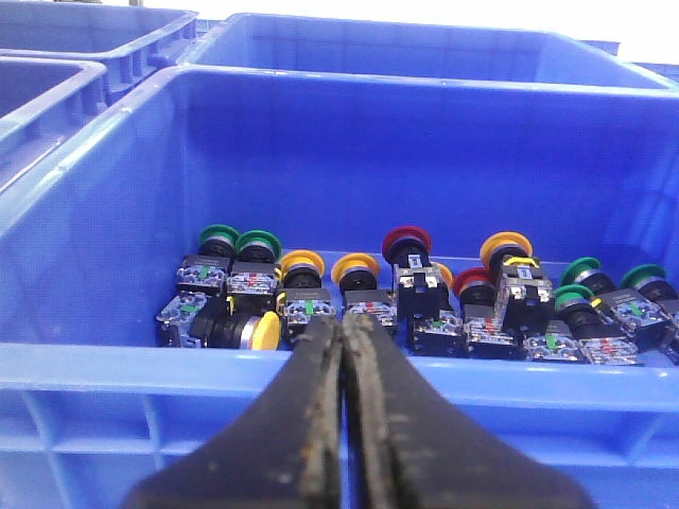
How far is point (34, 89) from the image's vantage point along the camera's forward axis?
0.394 m

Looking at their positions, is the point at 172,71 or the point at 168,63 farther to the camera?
the point at 168,63

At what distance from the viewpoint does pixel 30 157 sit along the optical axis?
0.285 metres

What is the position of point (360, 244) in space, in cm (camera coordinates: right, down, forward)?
(1.8, 1.0, 46.3)

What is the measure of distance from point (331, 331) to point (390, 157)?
0.326m

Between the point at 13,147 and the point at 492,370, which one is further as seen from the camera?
the point at 13,147

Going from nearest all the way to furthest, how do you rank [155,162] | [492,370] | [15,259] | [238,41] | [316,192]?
[492,370] < [15,259] < [155,162] < [316,192] < [238,41]

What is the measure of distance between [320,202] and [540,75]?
403 millimetres

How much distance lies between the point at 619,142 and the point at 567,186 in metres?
0.051

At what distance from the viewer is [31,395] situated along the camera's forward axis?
0.428 ft

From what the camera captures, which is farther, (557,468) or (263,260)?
(263,260)

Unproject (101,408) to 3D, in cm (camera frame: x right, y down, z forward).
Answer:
(-6.3, 4.6, 14.0)

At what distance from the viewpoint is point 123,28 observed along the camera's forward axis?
2.137 ft

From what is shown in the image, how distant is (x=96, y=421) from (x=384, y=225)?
0.332 m

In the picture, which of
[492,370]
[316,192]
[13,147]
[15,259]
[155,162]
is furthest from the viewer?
[316,192]

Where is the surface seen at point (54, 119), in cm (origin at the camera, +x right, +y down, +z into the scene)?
(-17.1, -6.8, 31.6)

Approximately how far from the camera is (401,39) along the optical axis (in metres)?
0.670

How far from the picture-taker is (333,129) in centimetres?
41.2

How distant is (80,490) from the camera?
0.526ft

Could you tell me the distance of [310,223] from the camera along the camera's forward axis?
0.452 m

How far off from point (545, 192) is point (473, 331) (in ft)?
0.496

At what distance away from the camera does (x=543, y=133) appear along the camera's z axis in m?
0.414

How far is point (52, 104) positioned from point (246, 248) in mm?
164
